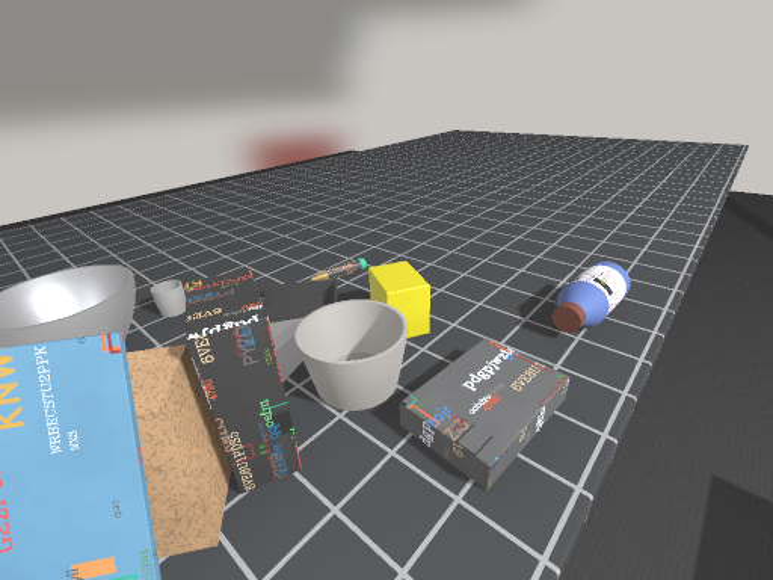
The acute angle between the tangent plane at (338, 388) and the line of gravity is 11°.
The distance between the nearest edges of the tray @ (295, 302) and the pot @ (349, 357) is 7.4 centimeters.
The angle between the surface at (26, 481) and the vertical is 27°.
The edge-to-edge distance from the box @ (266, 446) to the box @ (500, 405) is 8.5 centimeters.
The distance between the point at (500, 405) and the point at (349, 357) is 16.2 centimeters.
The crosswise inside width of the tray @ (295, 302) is 6.5 centimeters.
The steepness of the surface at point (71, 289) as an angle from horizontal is 71°.
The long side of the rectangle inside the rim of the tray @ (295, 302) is 8.8 centimeters.
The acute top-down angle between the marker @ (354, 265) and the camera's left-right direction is 35°.
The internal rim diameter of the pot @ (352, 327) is 9.3 centimeters.
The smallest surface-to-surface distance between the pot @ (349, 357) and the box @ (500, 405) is 2.4 centimeters.
